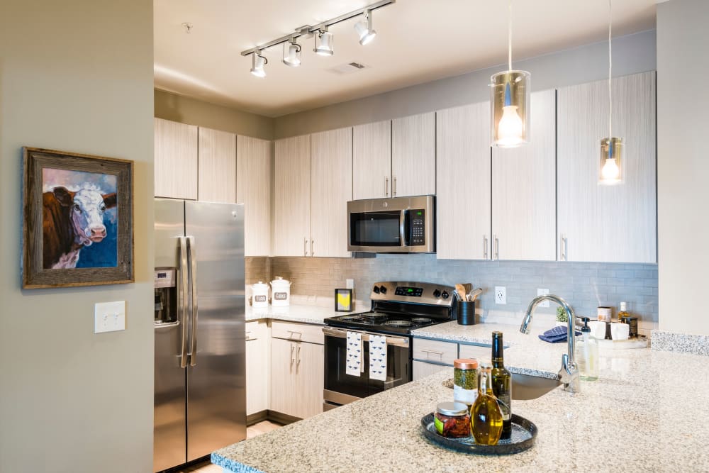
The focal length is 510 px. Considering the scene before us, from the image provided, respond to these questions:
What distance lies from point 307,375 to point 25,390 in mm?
2238

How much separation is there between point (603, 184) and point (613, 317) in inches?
47.1

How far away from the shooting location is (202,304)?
3.44 m

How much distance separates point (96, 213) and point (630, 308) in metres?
2.90

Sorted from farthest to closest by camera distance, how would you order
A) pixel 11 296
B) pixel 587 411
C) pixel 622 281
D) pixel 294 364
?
pixel 294 364 → pixel 622 281 → pixel 11 296 → pixel 587 411

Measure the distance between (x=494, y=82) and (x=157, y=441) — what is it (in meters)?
2.92

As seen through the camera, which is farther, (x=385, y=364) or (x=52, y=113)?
(x=385, y=364)

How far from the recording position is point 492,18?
2.77 meters

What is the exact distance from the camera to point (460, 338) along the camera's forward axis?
3.04 meters

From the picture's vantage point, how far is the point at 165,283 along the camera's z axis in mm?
3250

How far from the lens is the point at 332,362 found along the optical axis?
367cm

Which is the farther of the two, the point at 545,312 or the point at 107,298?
the point at 545,312

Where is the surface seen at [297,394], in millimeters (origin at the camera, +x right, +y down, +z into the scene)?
(-444, 1229, 3963)

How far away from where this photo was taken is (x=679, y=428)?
1428 mm

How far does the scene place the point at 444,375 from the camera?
2043 mm

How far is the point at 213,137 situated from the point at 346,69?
1300 mm

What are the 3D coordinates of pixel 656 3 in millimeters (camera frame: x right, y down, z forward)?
(1517, -1173, 2562)

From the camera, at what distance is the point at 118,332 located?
2.16 meters

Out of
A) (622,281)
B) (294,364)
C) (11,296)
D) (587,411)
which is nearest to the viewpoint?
(587,411)

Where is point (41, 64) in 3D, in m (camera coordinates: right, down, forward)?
(-1.19, -0.66, 1.94)

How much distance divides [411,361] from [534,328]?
81cm

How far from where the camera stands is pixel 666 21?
99.0 inches

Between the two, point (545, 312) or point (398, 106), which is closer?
point (545, 312)
